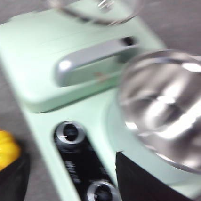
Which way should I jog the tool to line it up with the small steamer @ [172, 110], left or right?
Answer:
Right
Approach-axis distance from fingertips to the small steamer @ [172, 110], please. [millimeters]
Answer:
167 millimeters
